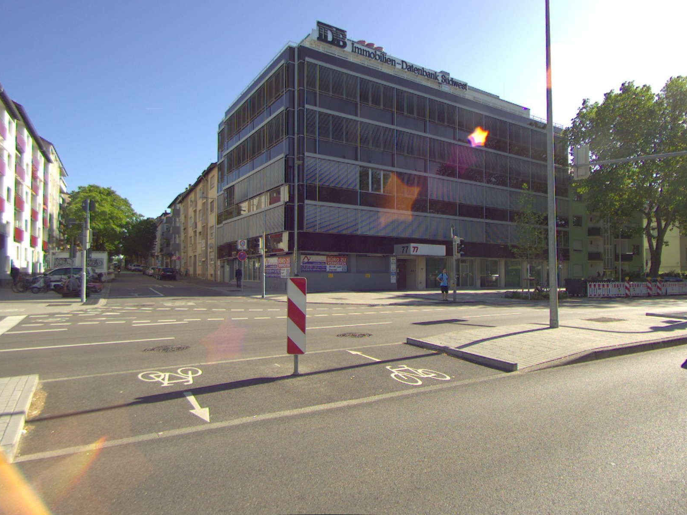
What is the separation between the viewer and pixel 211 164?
4662 centimetres

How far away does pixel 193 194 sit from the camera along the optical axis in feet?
193

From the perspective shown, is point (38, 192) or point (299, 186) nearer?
point (299, 186)

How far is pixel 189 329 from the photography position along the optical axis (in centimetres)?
971

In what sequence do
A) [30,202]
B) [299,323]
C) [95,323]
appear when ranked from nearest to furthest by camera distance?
[299,323] → [95,323] → [30,202]

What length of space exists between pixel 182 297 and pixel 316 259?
43.5ft

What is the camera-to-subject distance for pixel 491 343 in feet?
25.0

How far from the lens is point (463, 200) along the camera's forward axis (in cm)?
3896

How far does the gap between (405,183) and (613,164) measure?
18177 mm

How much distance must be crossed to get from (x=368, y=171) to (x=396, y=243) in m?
5.88

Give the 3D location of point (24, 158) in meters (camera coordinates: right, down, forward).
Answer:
(-32.01, -9.52, 41.46)

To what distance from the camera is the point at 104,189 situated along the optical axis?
236ft

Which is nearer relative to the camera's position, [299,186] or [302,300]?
[302,300]

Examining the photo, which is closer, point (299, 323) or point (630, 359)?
point (299, 323)

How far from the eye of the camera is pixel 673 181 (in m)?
39.1

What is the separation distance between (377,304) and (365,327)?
25.4 ft

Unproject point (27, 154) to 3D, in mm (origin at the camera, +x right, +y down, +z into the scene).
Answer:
(-32798, -10312, 42934)

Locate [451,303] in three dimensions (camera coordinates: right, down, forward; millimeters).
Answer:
(4750, 1943, 18691)

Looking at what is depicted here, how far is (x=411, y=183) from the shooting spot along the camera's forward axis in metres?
37.8

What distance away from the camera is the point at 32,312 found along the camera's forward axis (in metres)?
13.3

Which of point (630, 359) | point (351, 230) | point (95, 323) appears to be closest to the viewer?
point (630, 359)

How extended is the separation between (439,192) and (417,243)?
6.46 metres

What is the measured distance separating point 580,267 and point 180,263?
5670 cm
